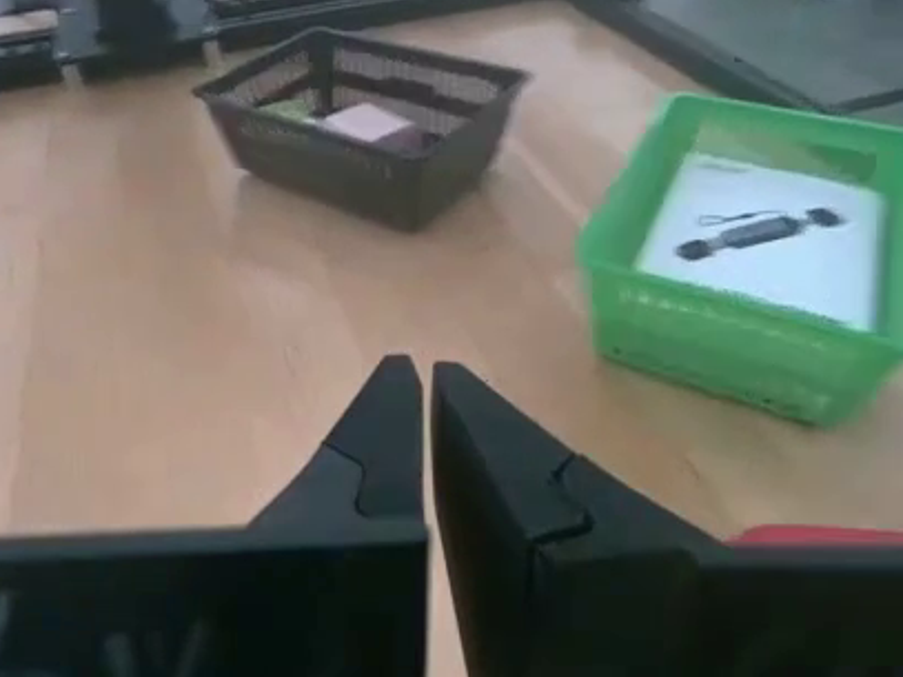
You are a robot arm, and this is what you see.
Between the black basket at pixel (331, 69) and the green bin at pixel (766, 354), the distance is 31.8 centimetres.
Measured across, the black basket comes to 16.6 centimetres.
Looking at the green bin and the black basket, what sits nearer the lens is the green bin.
